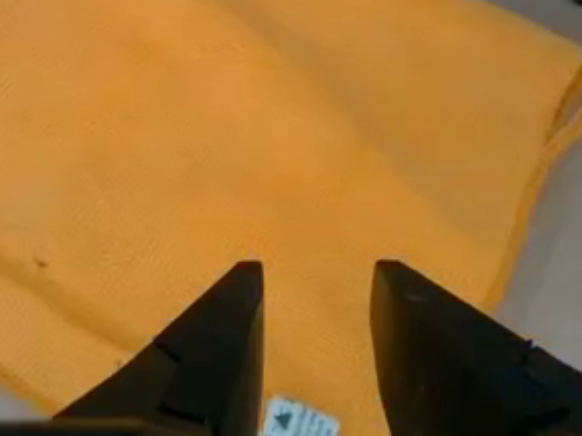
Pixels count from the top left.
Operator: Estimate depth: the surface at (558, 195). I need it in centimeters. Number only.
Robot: 22.6
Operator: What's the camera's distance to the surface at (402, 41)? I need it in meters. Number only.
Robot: 0.242
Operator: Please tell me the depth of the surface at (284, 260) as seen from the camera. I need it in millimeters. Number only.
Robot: 207
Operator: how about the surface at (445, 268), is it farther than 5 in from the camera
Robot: yep
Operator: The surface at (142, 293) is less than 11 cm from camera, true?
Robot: nope
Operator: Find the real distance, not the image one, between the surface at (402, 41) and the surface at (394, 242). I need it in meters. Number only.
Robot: 0.079
